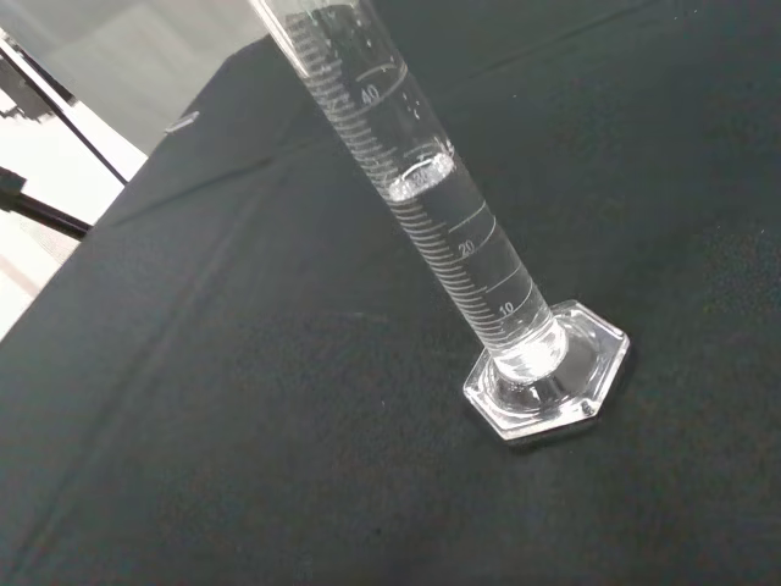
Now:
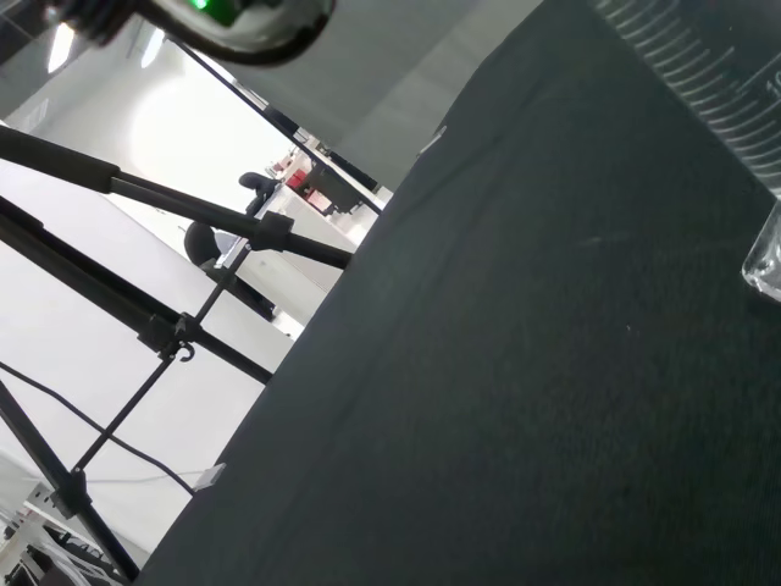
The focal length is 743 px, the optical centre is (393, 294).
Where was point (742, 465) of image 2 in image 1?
[453, 524]
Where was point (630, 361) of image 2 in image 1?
[383, 431]
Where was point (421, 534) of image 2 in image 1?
[207, 545]
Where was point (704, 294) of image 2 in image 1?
[436, 391]
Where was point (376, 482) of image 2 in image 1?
[154, 492]
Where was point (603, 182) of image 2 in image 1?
[364, 260]
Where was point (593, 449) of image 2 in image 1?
[355, 495]
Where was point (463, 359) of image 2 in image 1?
[238, 390]
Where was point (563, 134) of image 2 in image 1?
[327, 191]
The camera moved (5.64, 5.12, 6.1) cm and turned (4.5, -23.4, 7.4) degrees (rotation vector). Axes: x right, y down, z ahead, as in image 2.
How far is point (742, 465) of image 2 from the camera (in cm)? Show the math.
In image 1: (453, 524)
Lens distortion: small
Corrected for the turn = (453, 524) rotated by (-4.5, 23.4, -7.4) degrees = (836, 595)
Parallax in y = 595 − 465 = 130 px
Pixels from centre = 595 − 294 = 301 px
Depth = (focal length × move down − pixels from centre × move ahead) ÷ parallax = (743 × 5.12 − 301 × 6.1) ÷ 130 = (3804.16 − 1836.1) ÷ 130 = 1968.06 ÷ 130 = 15.1 cm
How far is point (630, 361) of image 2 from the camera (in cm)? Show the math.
In image 1: (383, 431)
Lens distortion: small
Corrected for the turn = (383, 431) rotated by (-4.5, 23.4, -7.4) degrees = (730, 487)
Parallax in y = 487 − 361 = 126 px
Pixels from centre = 487 − 294 = 193 px
Depth = (focal length × move down − pixels from centre × move ahead) ÷ parallax = (743 × 5.12 − 193 × 6.1) ÷ 126 = (3804.16 − 1177.3) ÷ 126 = 2626.86 ÷ 126 = 20.8 cm
